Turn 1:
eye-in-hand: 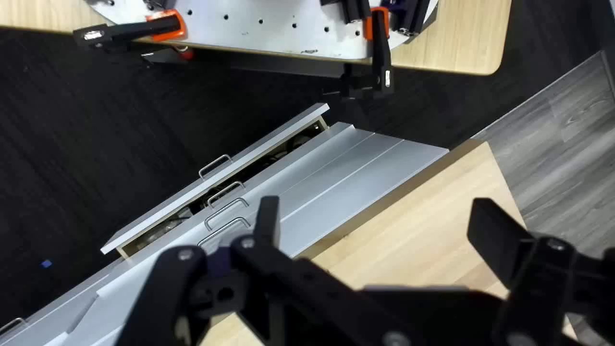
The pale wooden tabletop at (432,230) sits 470 mm from the camera.
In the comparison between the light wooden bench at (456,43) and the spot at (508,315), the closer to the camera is the spot at (508,315).
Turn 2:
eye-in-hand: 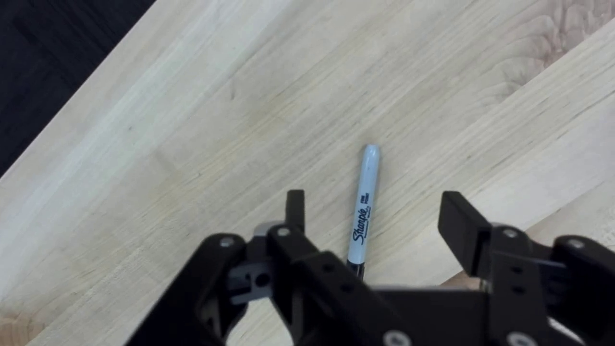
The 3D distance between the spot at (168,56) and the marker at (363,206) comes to 167 mm.
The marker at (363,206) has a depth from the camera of 241 mm.
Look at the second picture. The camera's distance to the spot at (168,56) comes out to 239 mm.
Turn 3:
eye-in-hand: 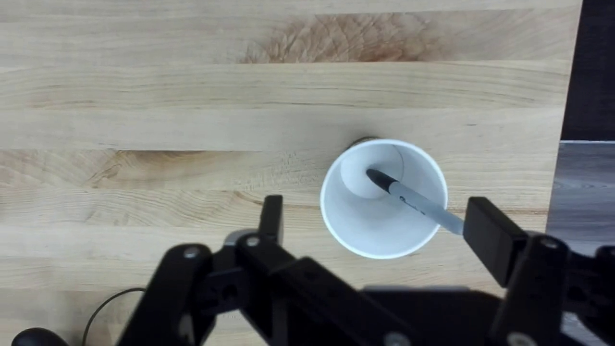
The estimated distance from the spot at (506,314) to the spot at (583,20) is 1386 mm.
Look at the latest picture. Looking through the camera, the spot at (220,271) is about 109 mm away.
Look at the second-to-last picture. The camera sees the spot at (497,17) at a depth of 213 mm.
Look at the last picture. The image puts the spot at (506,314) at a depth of 76 mm.
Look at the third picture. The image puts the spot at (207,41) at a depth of 337 mm.
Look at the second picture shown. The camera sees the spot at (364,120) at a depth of 238 mm.
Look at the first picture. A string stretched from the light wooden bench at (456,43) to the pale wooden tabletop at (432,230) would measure 249 mm.
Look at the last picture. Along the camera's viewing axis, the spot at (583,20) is 1088 mm out.
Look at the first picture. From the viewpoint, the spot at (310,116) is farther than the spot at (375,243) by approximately 599 mm.
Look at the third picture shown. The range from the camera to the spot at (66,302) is 423 mm.
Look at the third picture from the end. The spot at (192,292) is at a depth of 102 mm.
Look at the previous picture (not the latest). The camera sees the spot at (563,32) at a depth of 212 mm.
